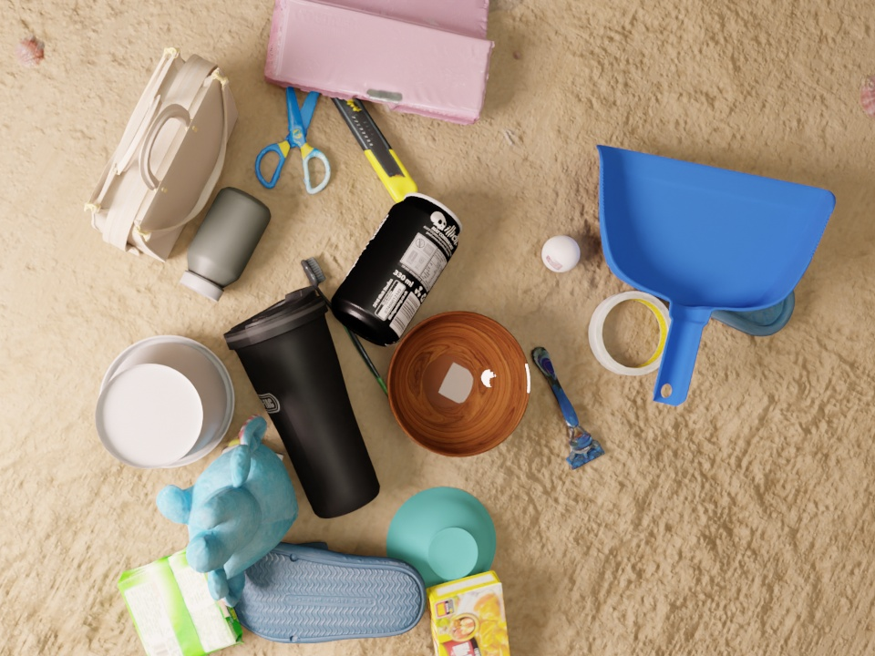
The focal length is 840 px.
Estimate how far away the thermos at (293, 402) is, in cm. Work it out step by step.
Edges: (268, 306), (369, 502)
Actual size across the view ≈ 22.0 cm
Size in the image = √((369 − 268)² + (502 − 306)²) = 220 px
Depth = focal length × actual size / size in the image = 840 × 22.0 / 220 = 84.0 cm
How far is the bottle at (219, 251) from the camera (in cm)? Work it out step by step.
Edges: (250, 195), (197, 293)
Actual size across the view ≈ 11.2 cm
Size in the image = √((250 − 197)² + (293 − 195)²) = 111 px
Depth = focal length × actual size / size in the image = 840 × 11.2 / 111 = 84.8 cm
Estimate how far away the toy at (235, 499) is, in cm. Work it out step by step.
Edges: (187, 561), (290, 478)
Actual size across the view ≈ 12.1 cm
Size in the image = √((290 − 187)² + (561 − 478)²) = 132 px
Depth = focal length × actual size / size in the image = 840 × 12.1 / 132 = 77.0 cm
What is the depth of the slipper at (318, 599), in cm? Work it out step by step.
Edges: (234, 605), (425, 605)
Actual size across the view ≈ 19.4 cm
Size in the image = 425 − 234 = 191 px
Depth = focal length × actual size / size in the image = 840 × 19.4 / 191 = 85.3 cm
